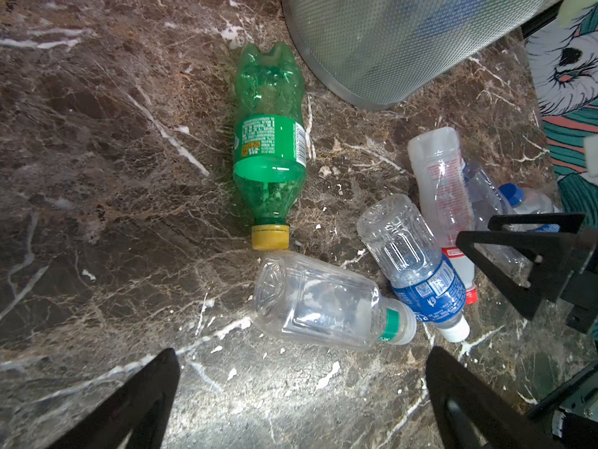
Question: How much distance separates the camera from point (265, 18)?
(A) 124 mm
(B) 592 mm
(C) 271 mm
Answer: C

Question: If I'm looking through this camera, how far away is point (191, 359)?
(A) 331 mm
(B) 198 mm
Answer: B

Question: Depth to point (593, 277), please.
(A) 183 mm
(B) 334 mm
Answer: A

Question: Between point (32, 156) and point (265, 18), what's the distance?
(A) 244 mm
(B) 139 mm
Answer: A

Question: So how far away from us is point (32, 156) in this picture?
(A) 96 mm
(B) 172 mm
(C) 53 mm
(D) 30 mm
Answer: B

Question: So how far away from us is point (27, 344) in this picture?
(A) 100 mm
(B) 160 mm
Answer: B

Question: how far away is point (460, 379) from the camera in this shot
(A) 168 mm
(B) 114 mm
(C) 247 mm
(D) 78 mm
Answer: D

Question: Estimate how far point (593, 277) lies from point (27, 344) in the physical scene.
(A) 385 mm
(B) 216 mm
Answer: A

